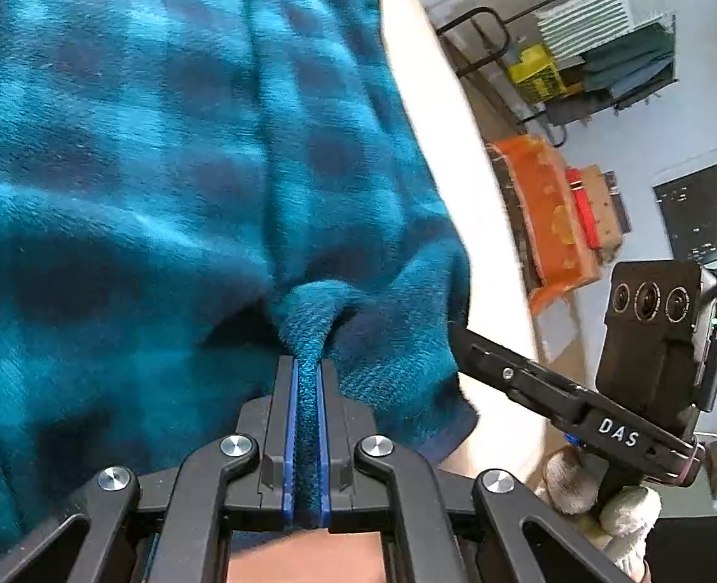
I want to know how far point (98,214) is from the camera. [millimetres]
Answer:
87 millimetres.
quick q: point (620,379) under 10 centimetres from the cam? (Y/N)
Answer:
N.
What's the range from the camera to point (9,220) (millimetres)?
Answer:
66 millimetres.
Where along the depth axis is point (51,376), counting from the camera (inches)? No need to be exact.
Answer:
3 inches.
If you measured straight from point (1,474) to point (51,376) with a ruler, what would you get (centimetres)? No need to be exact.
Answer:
3 centimetres.
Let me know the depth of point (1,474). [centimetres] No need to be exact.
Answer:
6 centimetres.
